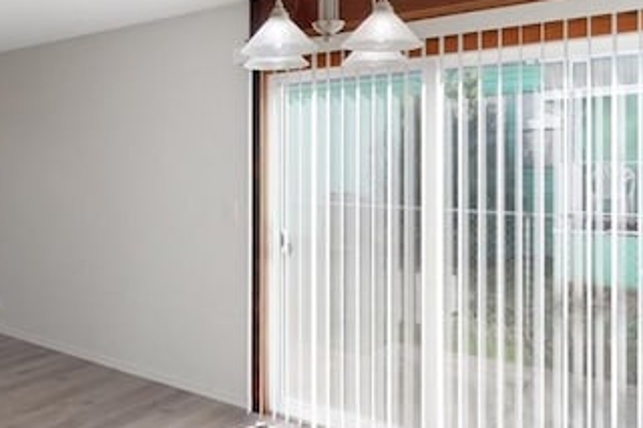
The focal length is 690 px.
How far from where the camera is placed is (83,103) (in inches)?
201

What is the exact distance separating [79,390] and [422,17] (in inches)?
122

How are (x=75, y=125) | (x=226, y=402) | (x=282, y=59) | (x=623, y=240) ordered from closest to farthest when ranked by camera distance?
(x=282, y=59), (x=623, y=240), (x=226, y=402), (x=75, y=125)

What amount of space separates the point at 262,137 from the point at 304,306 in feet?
3.36

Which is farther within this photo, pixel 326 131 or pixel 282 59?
pixel 326 131

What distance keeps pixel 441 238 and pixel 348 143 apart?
2.29 ft

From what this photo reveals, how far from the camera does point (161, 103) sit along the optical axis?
460 centimetres

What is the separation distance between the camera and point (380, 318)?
3.62 meters

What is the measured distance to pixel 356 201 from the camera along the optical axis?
3679mm

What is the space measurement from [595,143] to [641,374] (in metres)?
0.94

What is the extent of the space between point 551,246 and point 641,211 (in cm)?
35

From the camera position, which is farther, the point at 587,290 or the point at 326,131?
the point at 326,131

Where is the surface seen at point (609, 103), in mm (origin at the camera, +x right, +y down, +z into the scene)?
(1120, -432, 3018)

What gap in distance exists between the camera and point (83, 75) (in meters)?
5.08

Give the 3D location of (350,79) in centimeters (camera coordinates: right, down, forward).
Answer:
(13, -70, 370)

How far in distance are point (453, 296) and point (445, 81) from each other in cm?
101

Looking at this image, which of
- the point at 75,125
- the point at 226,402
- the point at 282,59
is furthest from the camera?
the point at 75,125

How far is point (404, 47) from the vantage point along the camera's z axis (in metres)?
2.21

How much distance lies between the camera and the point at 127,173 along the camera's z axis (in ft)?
15.8

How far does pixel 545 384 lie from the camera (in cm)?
315

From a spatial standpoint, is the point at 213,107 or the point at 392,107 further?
the point at 213,107

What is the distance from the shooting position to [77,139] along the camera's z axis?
515 centimetres

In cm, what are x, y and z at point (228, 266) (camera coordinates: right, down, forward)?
(-60, 33, 430)
